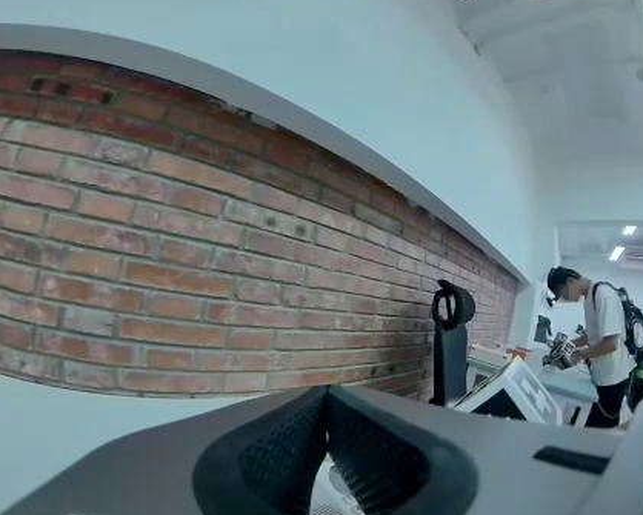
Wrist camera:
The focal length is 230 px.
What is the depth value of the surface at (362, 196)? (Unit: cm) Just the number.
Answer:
71.8
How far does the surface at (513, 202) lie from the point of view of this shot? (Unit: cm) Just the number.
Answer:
132.4
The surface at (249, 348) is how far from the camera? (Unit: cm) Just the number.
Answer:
52.6
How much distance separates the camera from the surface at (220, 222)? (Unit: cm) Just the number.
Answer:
49.1
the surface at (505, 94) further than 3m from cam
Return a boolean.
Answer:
false
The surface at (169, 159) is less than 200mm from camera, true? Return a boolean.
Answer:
false
